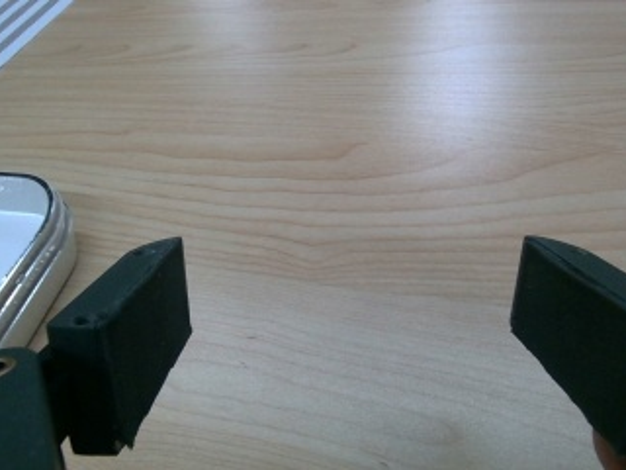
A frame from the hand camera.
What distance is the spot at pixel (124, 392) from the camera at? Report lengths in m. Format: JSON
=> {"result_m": 0.067}
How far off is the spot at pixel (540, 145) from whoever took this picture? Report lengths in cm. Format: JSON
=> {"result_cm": 20.1}
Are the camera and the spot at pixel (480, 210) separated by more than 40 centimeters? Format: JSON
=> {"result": false}
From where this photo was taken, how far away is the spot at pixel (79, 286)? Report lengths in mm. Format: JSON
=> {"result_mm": 182}
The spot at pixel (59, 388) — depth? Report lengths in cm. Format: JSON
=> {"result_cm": 6.4}
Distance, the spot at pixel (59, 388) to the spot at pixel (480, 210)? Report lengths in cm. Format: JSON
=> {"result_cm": 16.5}
